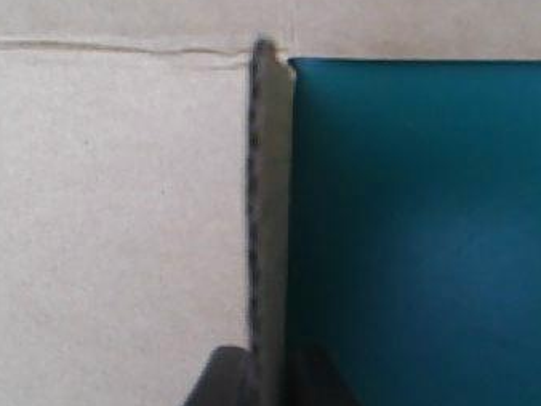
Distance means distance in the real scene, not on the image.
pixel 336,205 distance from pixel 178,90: 0.041 m
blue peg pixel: Not in the image
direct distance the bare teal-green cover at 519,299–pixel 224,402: 0.083 m
